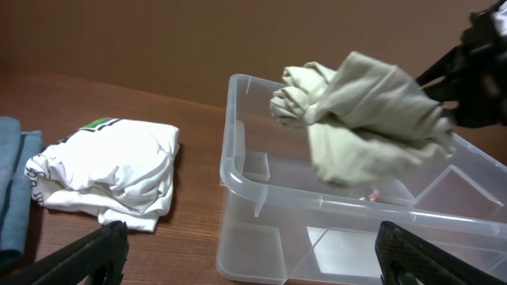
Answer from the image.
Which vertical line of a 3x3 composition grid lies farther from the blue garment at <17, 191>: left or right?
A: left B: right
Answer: B: right
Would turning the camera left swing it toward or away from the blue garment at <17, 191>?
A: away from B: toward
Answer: B: toward
